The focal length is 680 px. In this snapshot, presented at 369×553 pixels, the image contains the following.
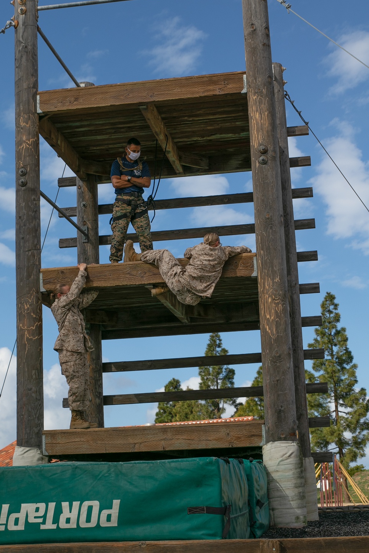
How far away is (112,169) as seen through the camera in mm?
11323

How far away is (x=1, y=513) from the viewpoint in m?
6.38

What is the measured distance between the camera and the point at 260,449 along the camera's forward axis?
1066 cm

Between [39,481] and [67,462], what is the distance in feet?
1.02

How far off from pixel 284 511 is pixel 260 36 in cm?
696

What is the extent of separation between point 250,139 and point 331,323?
82.6ft

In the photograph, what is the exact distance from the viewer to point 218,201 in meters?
13.8

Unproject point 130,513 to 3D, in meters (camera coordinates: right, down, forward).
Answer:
(-0.49, 2.13, 6.16)

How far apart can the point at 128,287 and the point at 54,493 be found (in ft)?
15.6

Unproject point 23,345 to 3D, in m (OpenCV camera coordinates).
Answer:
(-2.44, 1.05, 10.39)

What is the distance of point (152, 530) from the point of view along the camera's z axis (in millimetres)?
6112

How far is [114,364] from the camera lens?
537 inches

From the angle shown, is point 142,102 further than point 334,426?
No

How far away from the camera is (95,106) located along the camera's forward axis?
10746mm

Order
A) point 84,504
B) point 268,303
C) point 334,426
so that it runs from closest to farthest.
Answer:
point 84,504 < point 268,303 < point 334,426

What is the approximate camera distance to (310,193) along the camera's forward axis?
13724mm

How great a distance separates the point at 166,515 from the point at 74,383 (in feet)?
14.4

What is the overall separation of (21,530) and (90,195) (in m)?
8.44

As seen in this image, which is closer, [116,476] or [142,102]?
[116,476]

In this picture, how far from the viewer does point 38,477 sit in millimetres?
6466

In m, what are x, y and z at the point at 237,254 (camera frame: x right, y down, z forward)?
(0.79, -0.33, 10.11)

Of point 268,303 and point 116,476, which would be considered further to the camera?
point 268,303

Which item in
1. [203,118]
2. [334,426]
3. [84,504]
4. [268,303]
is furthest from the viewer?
[334,426]
